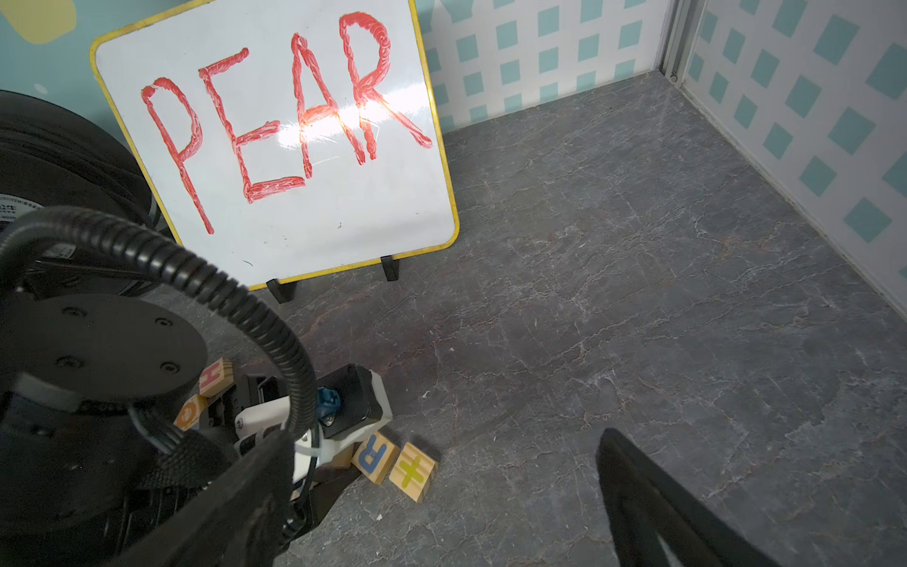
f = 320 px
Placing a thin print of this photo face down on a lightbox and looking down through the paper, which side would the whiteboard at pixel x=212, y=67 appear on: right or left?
Right.
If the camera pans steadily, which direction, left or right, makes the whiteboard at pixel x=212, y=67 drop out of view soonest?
Right.
